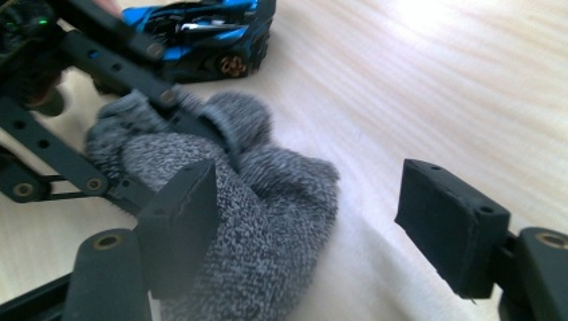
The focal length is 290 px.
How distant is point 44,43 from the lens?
0.382 ft

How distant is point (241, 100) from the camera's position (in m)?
0.15

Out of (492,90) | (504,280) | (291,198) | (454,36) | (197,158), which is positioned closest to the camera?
(504,280)

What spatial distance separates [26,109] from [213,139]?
0.07 meters

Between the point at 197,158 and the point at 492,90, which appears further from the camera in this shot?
the point at 492,90

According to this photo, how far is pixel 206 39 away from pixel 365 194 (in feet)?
0.45

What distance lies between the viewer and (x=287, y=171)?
13.4 centimetres

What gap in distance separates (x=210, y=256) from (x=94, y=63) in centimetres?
9.6

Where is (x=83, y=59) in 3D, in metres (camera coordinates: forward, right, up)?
(0.123, -0.085, 0.043)

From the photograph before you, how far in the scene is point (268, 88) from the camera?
194mm

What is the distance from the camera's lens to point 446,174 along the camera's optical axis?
0.278ft

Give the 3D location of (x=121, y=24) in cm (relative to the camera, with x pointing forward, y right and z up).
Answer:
(13.1, -7.3, 6.1)

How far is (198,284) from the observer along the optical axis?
9.9cm

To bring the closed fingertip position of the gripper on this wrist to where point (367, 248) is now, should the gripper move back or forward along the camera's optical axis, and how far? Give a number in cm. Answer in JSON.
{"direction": "forward", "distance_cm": 2.1}

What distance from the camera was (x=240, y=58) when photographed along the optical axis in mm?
191

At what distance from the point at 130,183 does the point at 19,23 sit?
0.07 metres

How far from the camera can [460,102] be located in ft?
0.54

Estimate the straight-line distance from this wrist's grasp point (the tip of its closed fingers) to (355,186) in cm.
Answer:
4.7

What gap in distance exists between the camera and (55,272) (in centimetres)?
15.4

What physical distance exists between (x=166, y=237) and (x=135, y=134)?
0.265 ft

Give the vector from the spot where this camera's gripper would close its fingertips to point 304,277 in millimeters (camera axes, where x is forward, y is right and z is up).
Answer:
(11, 0, -43)

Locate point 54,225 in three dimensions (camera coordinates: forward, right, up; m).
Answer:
(0.169, -0.134, -0.038)

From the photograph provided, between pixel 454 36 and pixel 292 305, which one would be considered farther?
pixel 454 36

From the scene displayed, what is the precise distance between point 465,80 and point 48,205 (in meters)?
0.26

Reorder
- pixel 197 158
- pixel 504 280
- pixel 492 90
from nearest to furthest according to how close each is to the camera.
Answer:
pixel 504 280 → pixel 197 158 → pixel 492 90

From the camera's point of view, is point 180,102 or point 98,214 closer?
point 180,102

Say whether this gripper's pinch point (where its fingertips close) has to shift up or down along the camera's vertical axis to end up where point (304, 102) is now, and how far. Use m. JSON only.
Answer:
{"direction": "up", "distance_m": 0.043}
